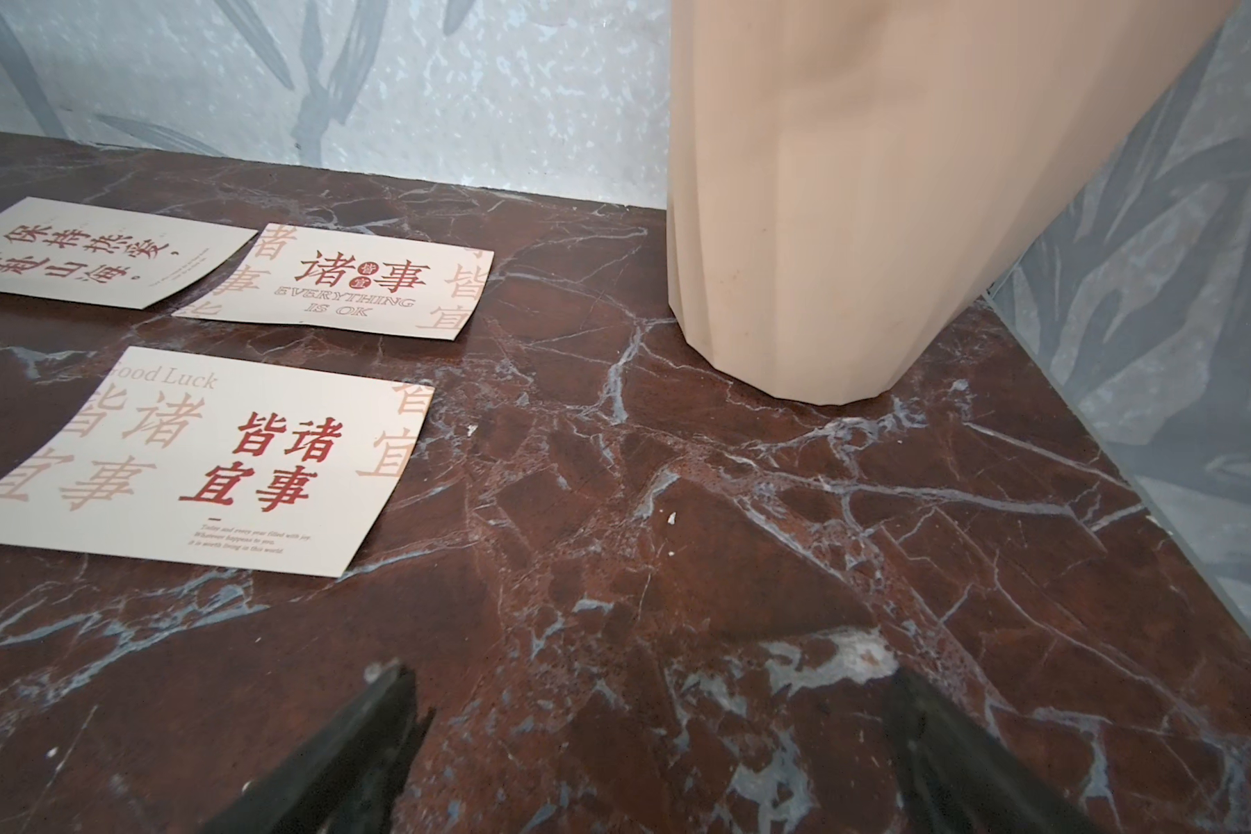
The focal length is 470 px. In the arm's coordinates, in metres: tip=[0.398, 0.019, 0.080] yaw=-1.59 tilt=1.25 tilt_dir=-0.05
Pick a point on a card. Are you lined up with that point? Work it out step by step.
Card: pixel (213, 461)
Going straight down, the gripper lands at: (626, 767)
Offset right in the picture ≈ -0.181 m
Offset up in the picture ≈ 0.096 m
Picture right, in the arm's axes = (cos(yaw), sin(yaw)) = (cos(-1.59), sin(-1.59)) = (-0.019, -1.000)
Picture up, in the arm's axes = (-sin(yaw), cos(yaw)) = (1.000, -0.019)
Move = offset right · picture right + offset up · picture up = -0.181 · (-0.019, -1.000) + 0.096 · (1.000, -0.019) = (0.099, 0.179) m
Target = tip + move = (0.398, 0.019) + (0.099, 0.179) = (0.497, 0.198) m
Distance to move = √(0.099² + 0.179²) = 0.205 m
Lined up (within 0.02 m)? 0.205 ≥ 0.02, so no
